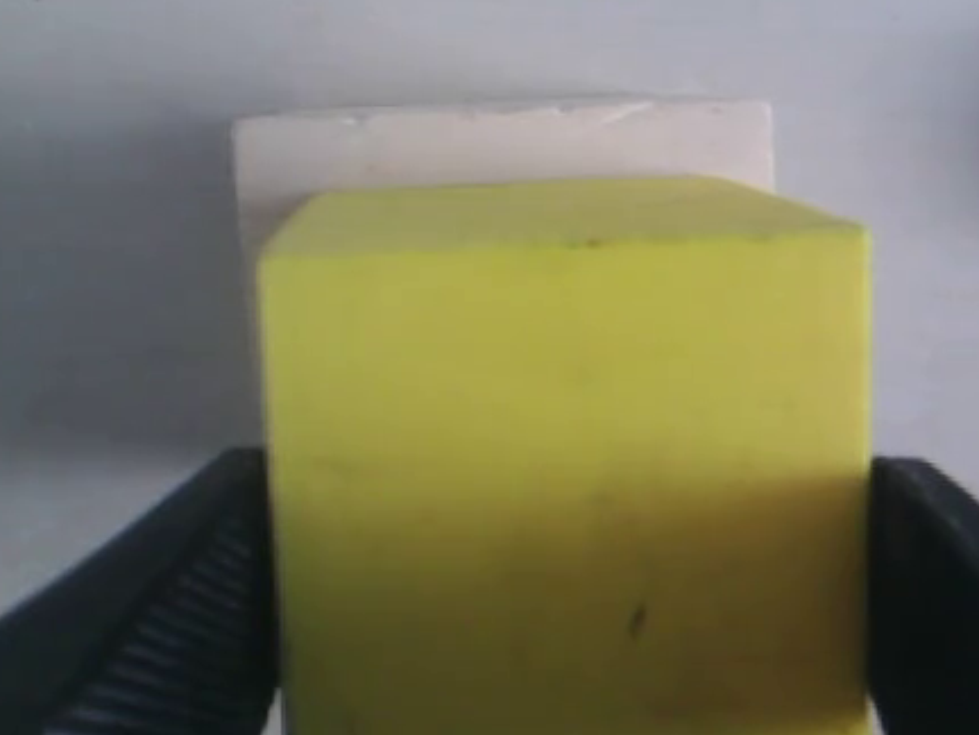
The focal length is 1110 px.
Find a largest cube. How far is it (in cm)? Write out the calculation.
Position in the image: (569, 407)
Opposite edges: (275, 517), (864, 488)
Size in pixels = √((864 − 275)² + (517 − 488)²) = 590 px
Physical size ≈ 5.8 cm
Depth = focal length × physical size ÷ size in pixels = 1110 × 5.8 ÷ 590 = 10.9 cm
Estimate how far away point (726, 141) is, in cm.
16.9
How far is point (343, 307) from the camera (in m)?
0.104
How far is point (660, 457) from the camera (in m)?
0.111
